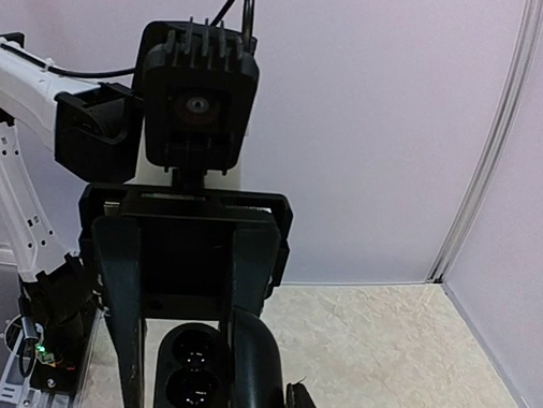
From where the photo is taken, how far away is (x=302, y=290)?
689mm

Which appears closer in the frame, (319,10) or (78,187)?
(319,10)

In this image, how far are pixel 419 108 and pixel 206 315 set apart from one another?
57.8 cm

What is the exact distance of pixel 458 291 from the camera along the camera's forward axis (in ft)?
2.473

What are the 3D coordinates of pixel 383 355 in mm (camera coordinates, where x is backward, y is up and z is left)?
(-568, -257, -193)

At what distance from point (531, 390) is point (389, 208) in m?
0.466

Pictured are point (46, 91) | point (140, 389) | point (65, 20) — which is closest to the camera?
point (140, 389)

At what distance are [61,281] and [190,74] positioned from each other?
15.57 inches

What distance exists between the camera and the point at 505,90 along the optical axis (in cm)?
61.6

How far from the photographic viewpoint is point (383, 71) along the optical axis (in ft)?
1.878

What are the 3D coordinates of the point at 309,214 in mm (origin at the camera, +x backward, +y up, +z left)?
(-690, -19, -72)

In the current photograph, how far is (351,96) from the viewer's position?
1.925 feet

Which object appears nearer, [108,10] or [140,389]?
[140,389]

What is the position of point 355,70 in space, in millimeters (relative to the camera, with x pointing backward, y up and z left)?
(-565, 219, -139)

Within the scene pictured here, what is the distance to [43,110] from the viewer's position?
24.5 centimetres

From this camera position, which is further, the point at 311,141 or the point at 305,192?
the point at 305,192

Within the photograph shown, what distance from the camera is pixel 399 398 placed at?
0.490 m

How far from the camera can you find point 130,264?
0.423 ft

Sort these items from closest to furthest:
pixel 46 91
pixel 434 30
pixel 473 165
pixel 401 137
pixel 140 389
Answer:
pixel 140 389 → pixel 46 91 → pixel 434 30 → pixel 401 137 → pixel 473 165

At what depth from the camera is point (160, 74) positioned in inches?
3.91

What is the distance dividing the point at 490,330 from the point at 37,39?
38.83 inches

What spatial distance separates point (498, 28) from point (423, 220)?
432 millimetres

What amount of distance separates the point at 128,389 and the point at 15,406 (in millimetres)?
434
